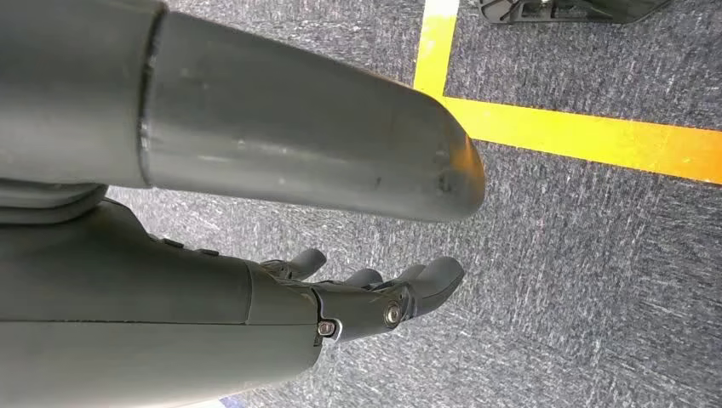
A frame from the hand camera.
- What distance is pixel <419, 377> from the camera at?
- about 85.5 cm
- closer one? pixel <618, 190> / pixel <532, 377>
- pixel <618, 190>
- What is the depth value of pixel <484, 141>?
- about 72.3 cm
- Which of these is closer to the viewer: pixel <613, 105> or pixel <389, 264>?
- pixel <613, 105>
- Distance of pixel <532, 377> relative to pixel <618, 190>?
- about 37.5 cm
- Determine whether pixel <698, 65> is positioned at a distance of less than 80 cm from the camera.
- yes
